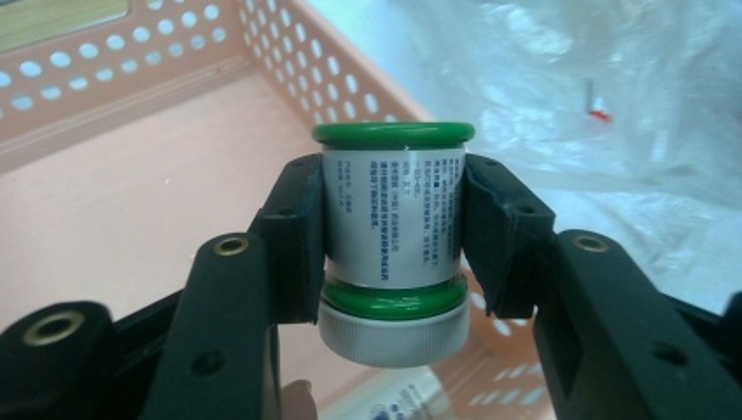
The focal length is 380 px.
[INFO] the small green-capped jar at (392, 308) width estimate: 3.0 cm
[INFO] the small green-capped jar at (392, 308) depth: 8.4 cm
[INFO] the small green-capped jar at (392, 308) span: 5.3 cm
